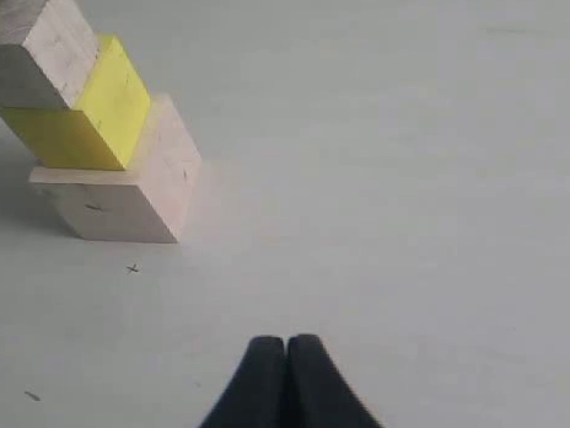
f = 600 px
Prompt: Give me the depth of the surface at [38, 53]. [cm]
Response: about 31.1 cm

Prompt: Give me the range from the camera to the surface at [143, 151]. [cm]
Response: about 39.8 cm

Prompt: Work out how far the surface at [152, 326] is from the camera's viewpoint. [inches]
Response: about 16.4 in

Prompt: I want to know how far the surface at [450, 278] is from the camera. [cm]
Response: about 39.3 cm

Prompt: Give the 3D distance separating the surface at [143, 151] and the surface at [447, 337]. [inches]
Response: about 8.9 in

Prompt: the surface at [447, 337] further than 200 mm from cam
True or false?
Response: true

